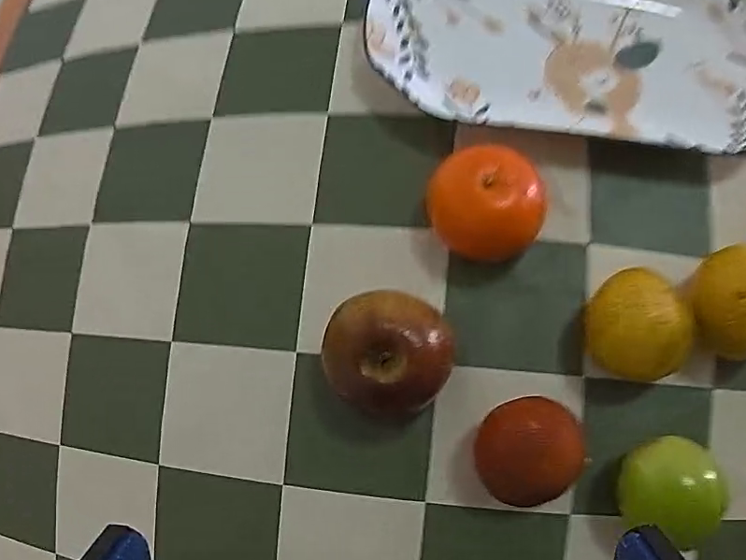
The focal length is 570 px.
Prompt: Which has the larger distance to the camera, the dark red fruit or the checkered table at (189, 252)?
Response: checkered table

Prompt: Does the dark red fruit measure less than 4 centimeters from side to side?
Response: no

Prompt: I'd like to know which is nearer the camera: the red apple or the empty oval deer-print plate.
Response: red apple

